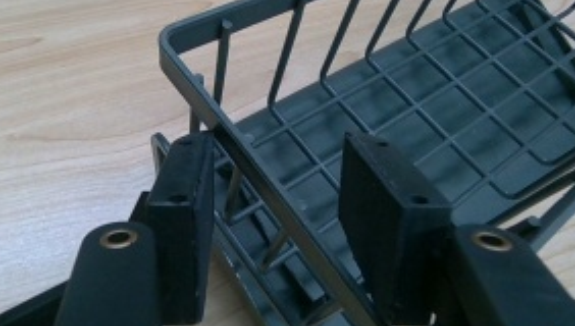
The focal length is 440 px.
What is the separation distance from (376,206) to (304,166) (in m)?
0.105

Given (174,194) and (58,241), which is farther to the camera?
(58,241)

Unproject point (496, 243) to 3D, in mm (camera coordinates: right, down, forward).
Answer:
(32, 12, 73)

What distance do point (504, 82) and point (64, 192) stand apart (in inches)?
8.46

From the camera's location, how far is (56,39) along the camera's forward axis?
22.0 cm

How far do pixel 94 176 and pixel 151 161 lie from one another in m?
0.026

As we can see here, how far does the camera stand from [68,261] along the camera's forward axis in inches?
6.73

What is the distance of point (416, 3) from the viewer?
0.297 m

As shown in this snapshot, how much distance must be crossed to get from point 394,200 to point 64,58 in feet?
0.663

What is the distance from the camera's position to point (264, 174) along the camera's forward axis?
3.60 inches

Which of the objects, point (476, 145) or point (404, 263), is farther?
point (476, 145)

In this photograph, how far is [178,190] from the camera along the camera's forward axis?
0.257 ft

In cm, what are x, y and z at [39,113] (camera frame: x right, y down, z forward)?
(-11.8, -2.4, 19.8)

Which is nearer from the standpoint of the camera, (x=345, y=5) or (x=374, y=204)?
(x=374, y=204)

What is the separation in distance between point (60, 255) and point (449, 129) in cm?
17.6

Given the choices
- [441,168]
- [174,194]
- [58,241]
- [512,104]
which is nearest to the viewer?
[174,194]

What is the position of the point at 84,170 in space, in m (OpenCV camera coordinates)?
(-0.091, 0.003, 0.190)

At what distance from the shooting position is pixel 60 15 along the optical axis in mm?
229

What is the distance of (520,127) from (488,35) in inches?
2.38

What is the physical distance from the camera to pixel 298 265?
0.158 meters

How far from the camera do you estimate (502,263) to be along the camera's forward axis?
0.217 feet

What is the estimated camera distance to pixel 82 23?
230 millimetres

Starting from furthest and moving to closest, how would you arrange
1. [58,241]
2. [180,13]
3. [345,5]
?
[345,5] > [180,13] > [58,241]
